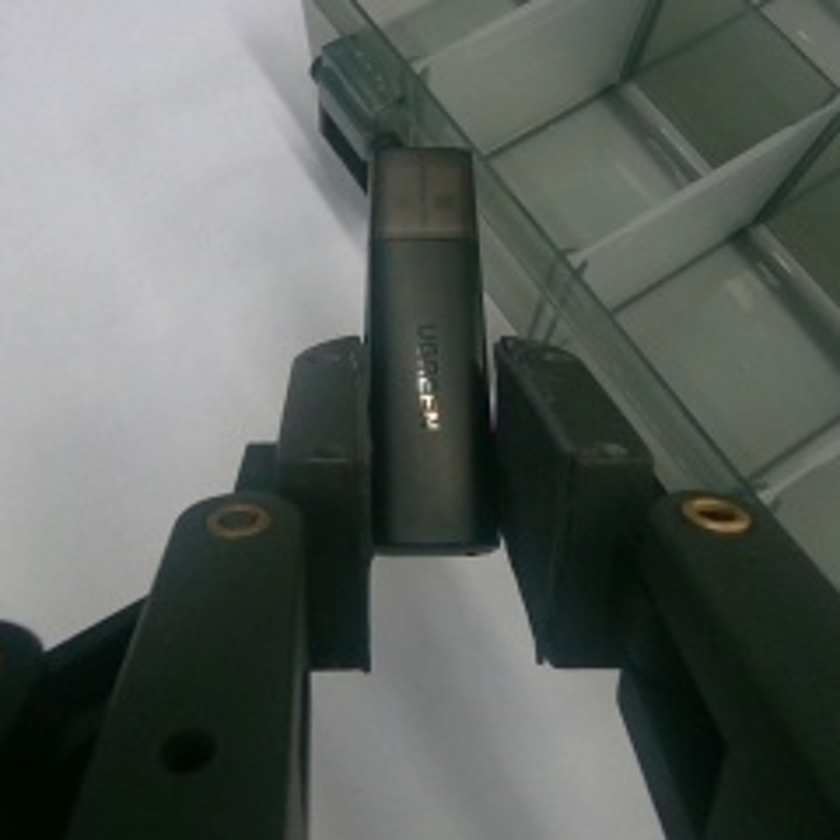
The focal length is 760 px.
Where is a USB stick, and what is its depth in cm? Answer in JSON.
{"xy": [432, 372], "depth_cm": 10.0}
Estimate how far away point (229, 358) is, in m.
0.169
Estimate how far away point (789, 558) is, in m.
0.066
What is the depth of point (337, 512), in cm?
7.7
